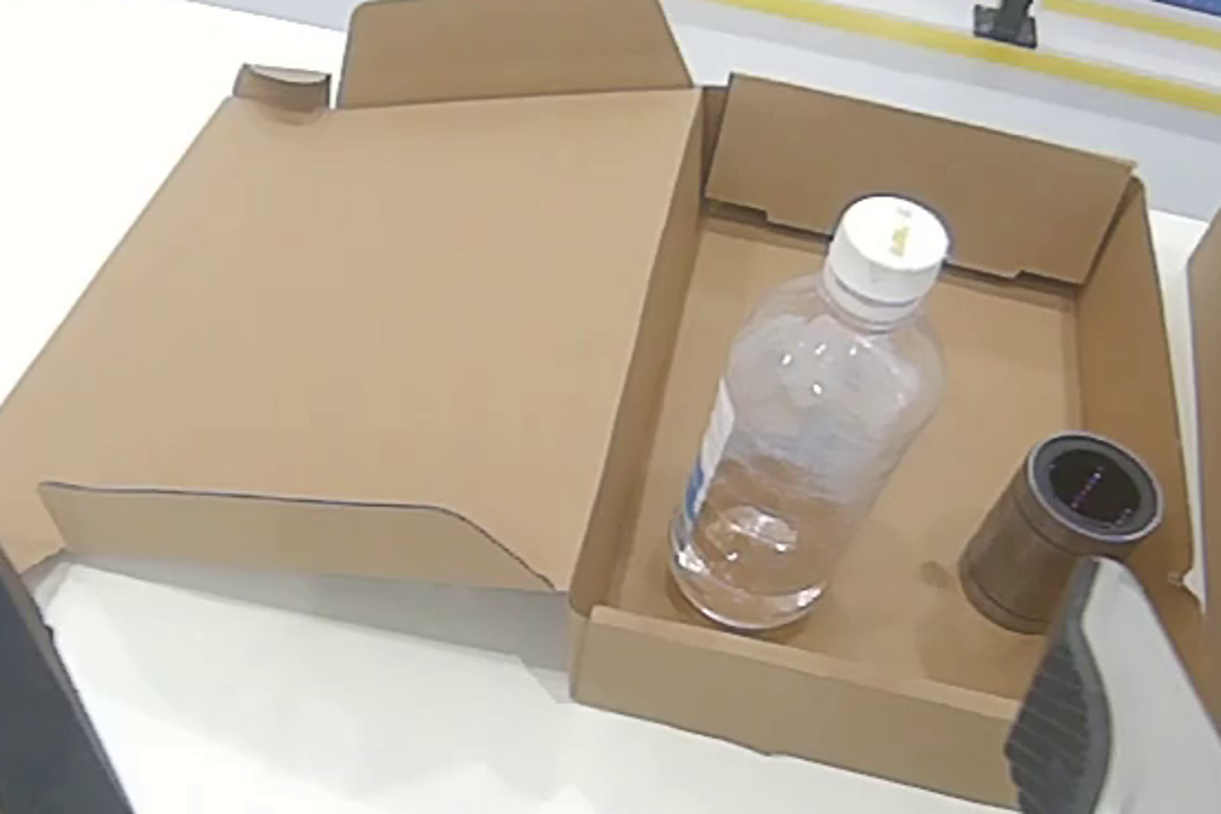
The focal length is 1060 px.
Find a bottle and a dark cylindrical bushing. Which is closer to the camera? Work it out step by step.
Bottle: at (828, 394), depth ≈ 31.7 cm
Dark cylindrical bushing: at (1082, 492), depth ≈ 40.1 cm
Depths: 31.7 < 40.1
Closer to the camera: bottle
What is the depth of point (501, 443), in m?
0.398
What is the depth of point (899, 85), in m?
2.070
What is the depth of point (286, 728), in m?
0.389
